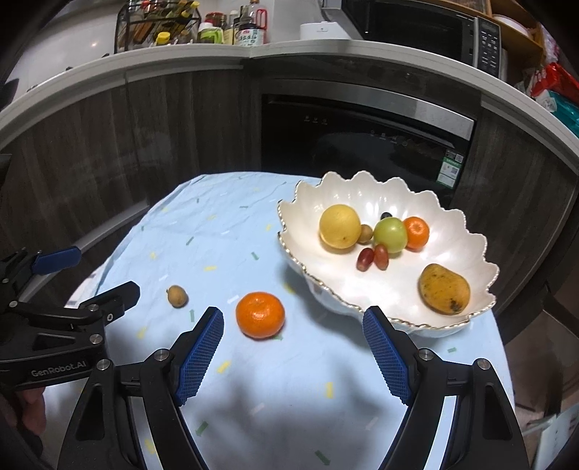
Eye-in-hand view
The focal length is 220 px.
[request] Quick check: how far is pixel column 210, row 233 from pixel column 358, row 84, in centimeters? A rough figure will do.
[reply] approximately 47 cm
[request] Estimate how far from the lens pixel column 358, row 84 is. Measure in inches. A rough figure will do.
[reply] approximately 16 in
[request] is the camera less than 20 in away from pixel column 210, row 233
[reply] yep
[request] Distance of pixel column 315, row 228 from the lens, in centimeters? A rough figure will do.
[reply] approximately 30 cm
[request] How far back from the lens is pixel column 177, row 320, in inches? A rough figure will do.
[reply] approximately 8 in
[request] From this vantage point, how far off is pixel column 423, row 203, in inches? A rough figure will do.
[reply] approximately 13 in
